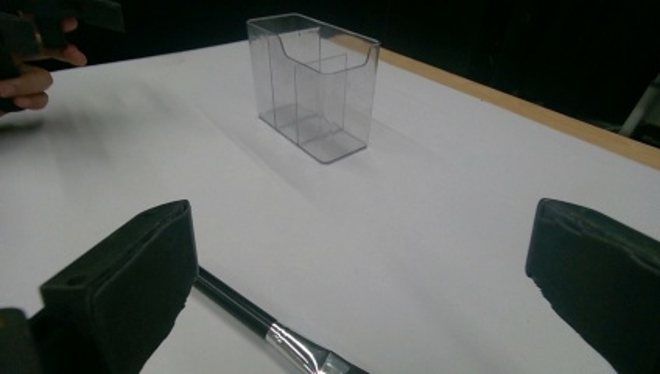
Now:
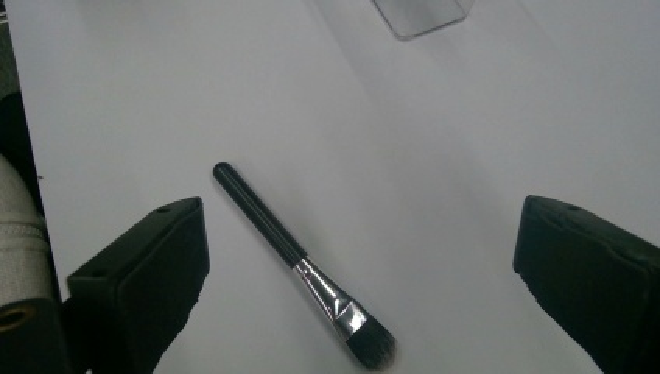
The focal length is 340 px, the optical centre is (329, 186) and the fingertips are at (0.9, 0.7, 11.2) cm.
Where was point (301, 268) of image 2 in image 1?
[273, 334]
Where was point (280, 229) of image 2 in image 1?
[247, 301]
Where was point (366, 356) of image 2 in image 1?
out of view
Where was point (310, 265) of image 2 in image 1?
[282, 328]
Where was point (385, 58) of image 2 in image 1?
[315, 176]
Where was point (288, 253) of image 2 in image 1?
[258, 321]
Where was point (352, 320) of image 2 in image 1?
[334, 370]
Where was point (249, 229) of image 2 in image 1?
[215, 314]
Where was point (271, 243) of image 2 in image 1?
[239, 318]
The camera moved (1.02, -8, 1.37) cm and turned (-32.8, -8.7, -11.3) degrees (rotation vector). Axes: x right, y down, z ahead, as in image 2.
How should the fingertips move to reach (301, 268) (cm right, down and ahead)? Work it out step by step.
Match in image 1: (273, 334)
Lens distortion: small
Corrected for the turn = (273, 334) rotated by (32.8, 8.7, 11.3) degrees = (321, 123)
Disparity in y = 123 − 268 = -145 px
Pixels from centre = 123 − 186 = -63 px
Depth = (focal length × move down − pixels from centre × move ahead) ÷ disparity = (340 × (-8) − (-63) × 1.37) ÷ (-145) = (-2720 − (-86.31)) ÷ (-145) = -2633.69 ÷ (-145) = 18.2 cm
Right of the camera = (x − centre x) × depth ÷ focal length = (301 − 329) × 18.2 ÷ 340 = -1.5 cm
Down from the camera = (y − centre y) × depth ÷ focal length = (268 − 186) × 18.2 ÷ 340 = 4.4 cm
From the fingertips = (right, down, depth) − fingertips = (-1.5, 4.4, 18.2) − (0.9, 0.7, 11.2) = (-2.4, 3.7, 7.0) cm
Would the fingertips close on that exact spot? no
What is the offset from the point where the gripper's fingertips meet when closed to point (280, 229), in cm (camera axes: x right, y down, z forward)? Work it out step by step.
Match in image 1: (247, 301)
Lens distortion: small
Corrected for the turn = (247, 301) rotated by (32.8, 8.7, 11.3) degrees = (301, 88)
Disparity in y = 88 − 229 = -141 px
Pixels from centre = 88 − 186 = -98 px
Depth = (focal length × move down − pixels from centre × move ahead) ÷ disparity = (340 × (-8) − (-98) × 1.37) ÷ (-141) = (-2720 − (-134.26)) ÷ (-141) = -2585.74 ÷ (-141) = 18.3 cm
Right of the camera = (x − centre x) × depth ÷ focal length = (280 − 329) × 18.3 ÷ 340 = -2.6 cm
Down from the camera = (y − centre y) × depth ÷ focal length = (229 − 186) × 18.3 ÷ 340 = 2.3 cm
From the fingertips = (right, down, depth) − fingertips = (-2.6, 2.3, 18.3) − (0.9, 0.7, 11.2) = (-3.5, 1.6, 7.1) cm
Would the fingertips close on that exact spot? no
